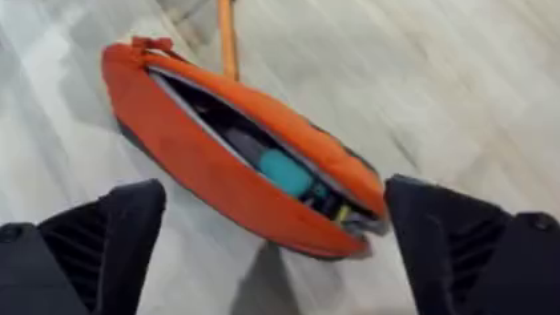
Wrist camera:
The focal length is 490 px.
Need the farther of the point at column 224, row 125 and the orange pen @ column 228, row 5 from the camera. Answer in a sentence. I think the orange pen @ column 228, row 5.
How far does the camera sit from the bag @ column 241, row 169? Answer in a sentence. The bag @ column 241, row 169 sits about 0.289 metres away.
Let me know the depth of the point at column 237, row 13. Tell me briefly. Roughly 0.418 metres from the viewpoint.
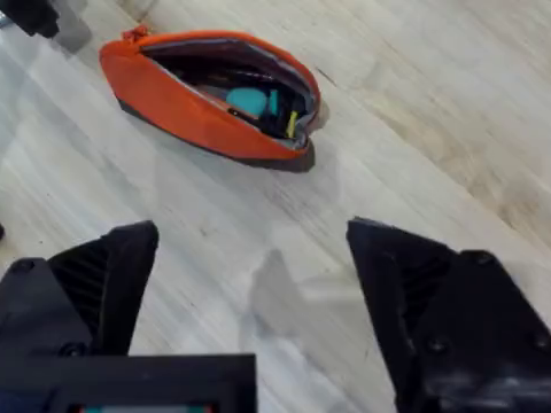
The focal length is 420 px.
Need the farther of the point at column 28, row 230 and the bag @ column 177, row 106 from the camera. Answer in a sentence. I think the point at column 28, row 230.
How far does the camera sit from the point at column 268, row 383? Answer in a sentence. The point at column 268, row 383 sits about 0.425 metres away.
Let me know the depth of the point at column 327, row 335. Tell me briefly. Roughly 0.422 metres from the viewpoint.
